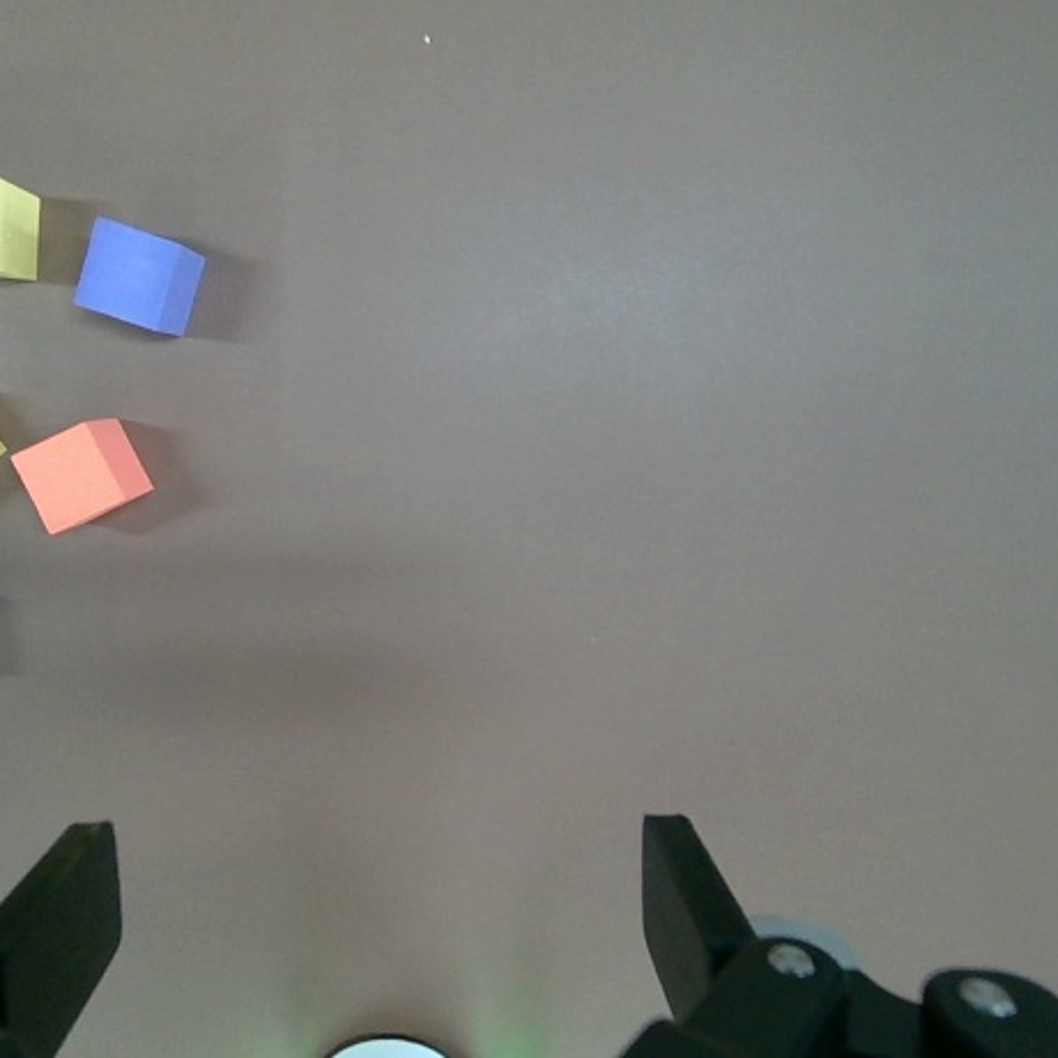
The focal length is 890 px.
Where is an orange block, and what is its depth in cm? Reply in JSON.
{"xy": [79, 472], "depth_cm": 60.5}
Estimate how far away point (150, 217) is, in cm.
64.6
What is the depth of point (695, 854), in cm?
13.3
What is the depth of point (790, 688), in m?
0.68
